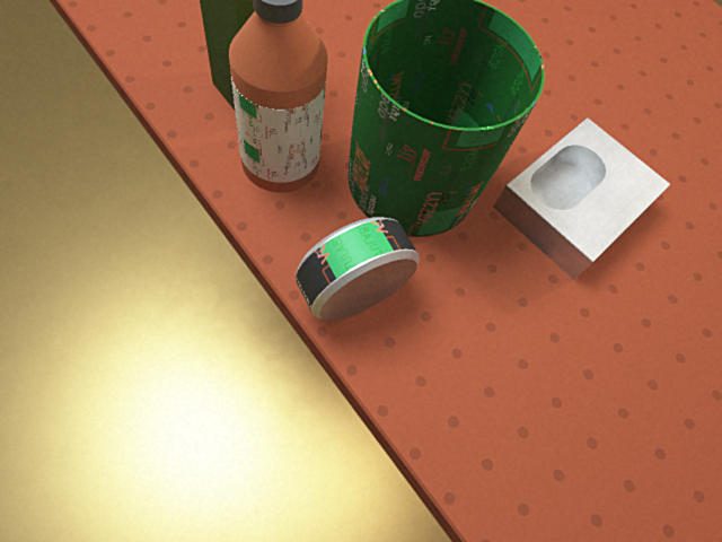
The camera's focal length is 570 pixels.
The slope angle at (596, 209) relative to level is 0 degrees.
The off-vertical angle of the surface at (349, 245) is 76 degrees.
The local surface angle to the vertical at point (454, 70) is 2 degrees.
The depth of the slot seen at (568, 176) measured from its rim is 1 inch.
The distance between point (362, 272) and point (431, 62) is 8 inches.
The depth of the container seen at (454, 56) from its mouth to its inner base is 5 inches.
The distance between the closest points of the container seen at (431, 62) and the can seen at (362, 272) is 1 inch.
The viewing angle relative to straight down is 27 degrees.
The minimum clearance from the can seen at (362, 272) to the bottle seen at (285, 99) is 3 inches.
